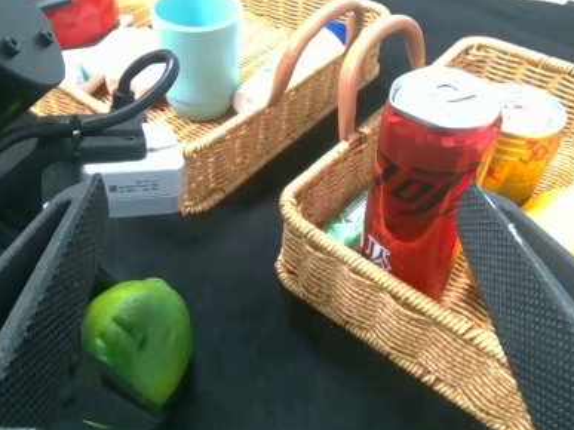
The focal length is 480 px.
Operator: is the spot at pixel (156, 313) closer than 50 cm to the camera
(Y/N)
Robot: Y
